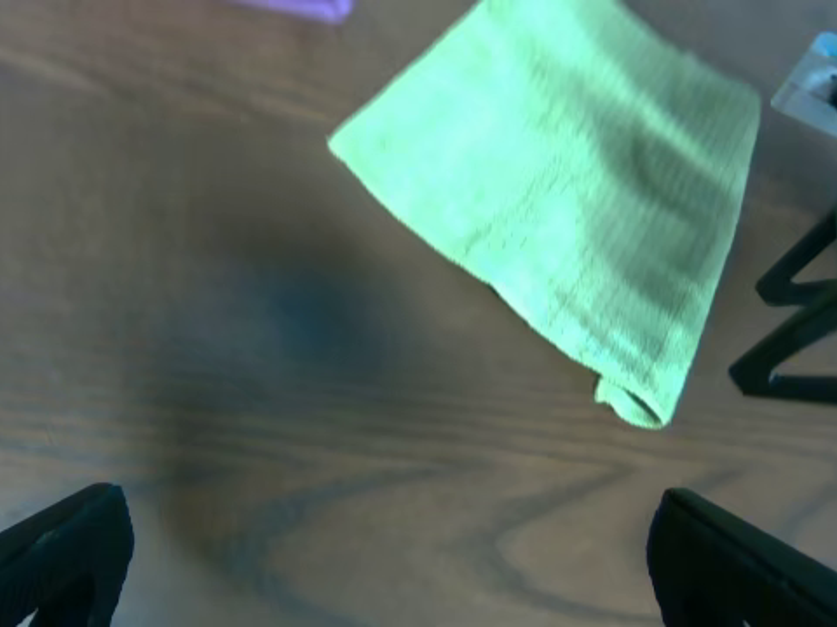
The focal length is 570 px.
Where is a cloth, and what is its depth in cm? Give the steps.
Location: (548, 147)
Edges: (445, 36), (715, 283)
Apparent size = √((715 − 445)² + (283 − 36)²) = 366 px
Real size ≈ 24.4 cm
Depth = focal length × real size ÷ apparent size = 570 × 24.4 ÷ 366 = 38.0 cm
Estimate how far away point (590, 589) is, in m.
0.276
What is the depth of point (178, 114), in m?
0.288
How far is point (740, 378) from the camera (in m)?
0.236
